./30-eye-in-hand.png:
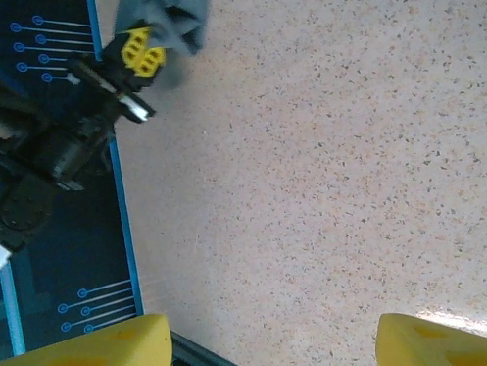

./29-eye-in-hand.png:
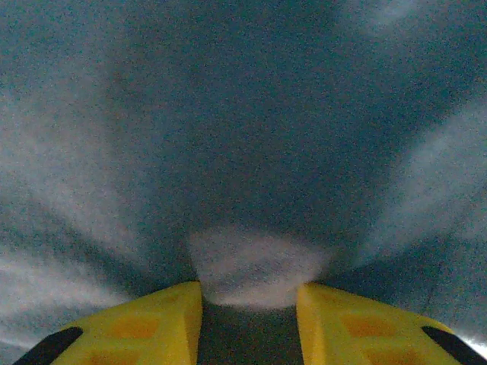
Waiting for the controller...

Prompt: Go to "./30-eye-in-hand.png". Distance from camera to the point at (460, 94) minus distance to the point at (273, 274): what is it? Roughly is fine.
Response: -17 centimetres

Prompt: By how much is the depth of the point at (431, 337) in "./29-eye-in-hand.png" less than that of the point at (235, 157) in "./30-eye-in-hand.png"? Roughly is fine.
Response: 37 centimetres

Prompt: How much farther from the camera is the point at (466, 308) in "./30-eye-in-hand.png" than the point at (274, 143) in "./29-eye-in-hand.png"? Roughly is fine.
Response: 17 centimetres

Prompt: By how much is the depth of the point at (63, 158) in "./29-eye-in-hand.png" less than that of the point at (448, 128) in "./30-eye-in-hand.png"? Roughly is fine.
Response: 16 centimetres

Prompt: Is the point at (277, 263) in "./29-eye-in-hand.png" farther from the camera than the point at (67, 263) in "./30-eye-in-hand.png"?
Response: no

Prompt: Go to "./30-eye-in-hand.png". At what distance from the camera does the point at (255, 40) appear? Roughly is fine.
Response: 38 centimetres

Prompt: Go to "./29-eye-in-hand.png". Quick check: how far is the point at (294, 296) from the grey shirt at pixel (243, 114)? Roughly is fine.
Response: 6 centimetres

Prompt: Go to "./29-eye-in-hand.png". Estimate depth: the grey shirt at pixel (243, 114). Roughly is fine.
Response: 7 centimetres

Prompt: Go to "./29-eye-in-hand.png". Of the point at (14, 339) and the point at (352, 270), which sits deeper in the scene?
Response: the point at (14, 339)

